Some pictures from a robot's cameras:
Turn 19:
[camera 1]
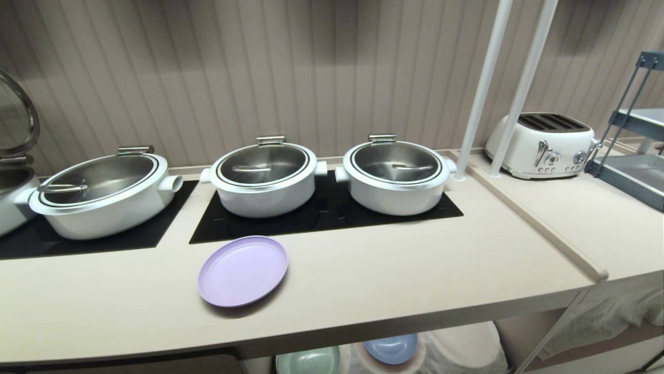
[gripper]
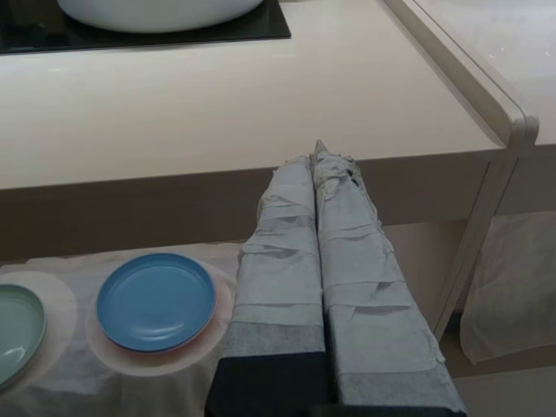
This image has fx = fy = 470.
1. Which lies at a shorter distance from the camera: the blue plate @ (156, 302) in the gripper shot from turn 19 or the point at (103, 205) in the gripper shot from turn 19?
The point at (103, 205) in the gripper shot from turn 19
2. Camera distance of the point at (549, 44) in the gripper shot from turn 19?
604 mm
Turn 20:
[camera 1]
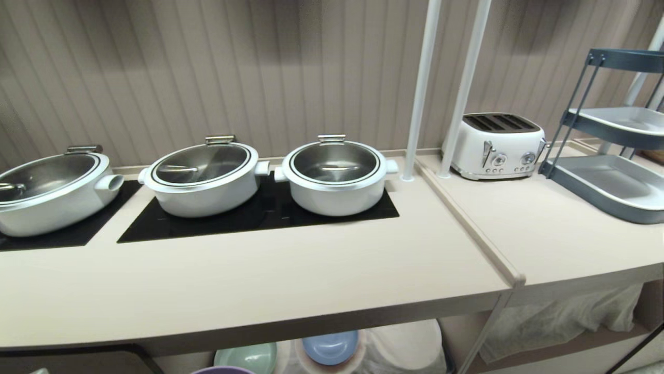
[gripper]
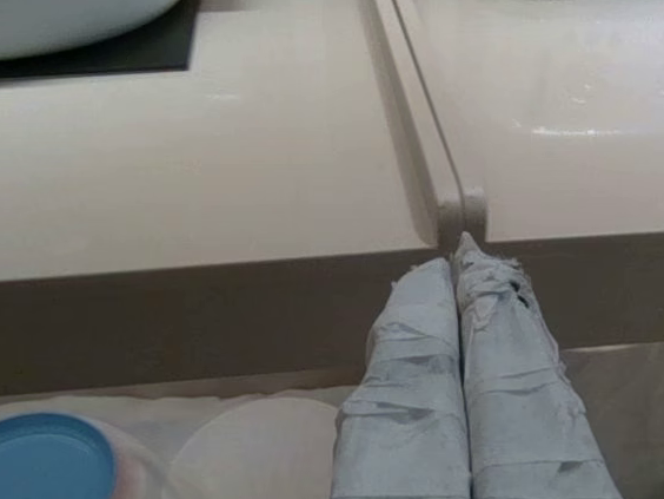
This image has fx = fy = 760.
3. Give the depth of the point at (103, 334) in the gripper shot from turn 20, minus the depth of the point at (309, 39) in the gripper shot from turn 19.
-149 mm
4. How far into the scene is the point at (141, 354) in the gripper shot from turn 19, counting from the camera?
713 mm
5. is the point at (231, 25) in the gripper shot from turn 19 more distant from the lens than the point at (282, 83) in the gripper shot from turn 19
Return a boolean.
True
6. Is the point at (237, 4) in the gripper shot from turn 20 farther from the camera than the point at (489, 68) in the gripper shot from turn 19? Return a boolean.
True
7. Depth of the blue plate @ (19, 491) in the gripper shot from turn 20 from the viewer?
787 mm
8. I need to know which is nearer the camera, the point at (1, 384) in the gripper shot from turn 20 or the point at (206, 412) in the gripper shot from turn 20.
The point at (1, 384) in the gripper shot from turn 20
